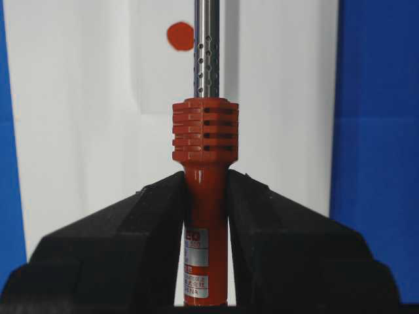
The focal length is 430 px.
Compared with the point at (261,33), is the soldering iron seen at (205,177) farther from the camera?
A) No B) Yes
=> A) No
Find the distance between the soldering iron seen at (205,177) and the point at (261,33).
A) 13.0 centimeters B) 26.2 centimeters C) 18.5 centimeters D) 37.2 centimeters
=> C) 18.5 centimeters
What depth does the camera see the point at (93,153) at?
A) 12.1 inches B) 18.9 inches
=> A) 12.1 inches
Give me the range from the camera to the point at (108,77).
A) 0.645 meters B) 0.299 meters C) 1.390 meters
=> B) 0.299 meters
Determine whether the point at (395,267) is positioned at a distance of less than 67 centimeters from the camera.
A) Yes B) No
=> A) Yes
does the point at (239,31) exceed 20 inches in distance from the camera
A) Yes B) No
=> B) No
